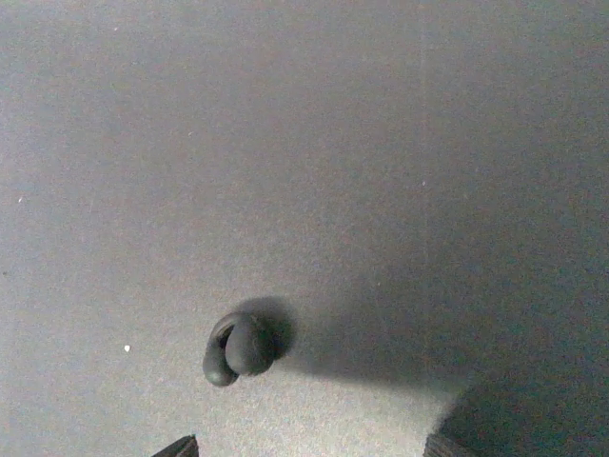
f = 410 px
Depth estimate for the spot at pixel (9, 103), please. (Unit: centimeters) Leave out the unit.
24.0
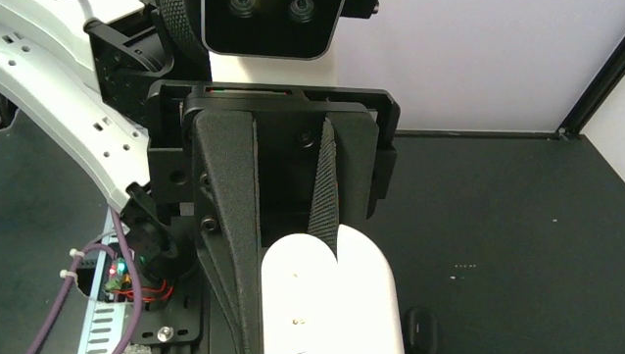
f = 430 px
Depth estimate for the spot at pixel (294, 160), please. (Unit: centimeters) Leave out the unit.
16.5
